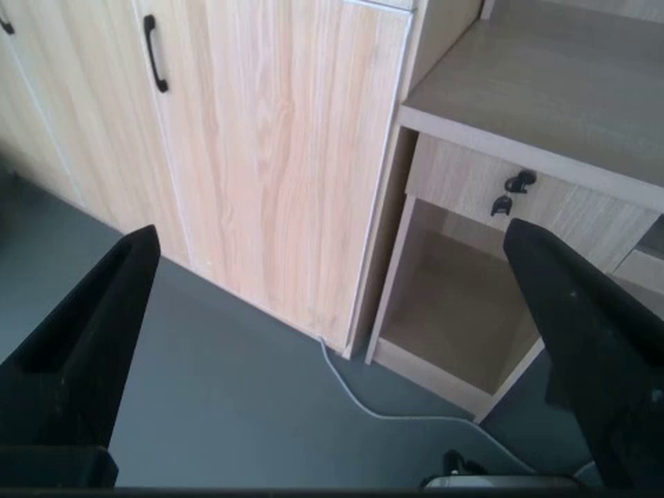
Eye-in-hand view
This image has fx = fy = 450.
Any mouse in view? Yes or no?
no
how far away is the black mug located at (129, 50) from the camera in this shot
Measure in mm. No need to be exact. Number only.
not in this picture
Give me the depth of the cabinet located at (275, 125). Measure in mm. No need to be exact. Number only.
720
How far is the grey floor located at (233, 361) from me, looking through this camera in mm? No need to be exact. Number only.
1122
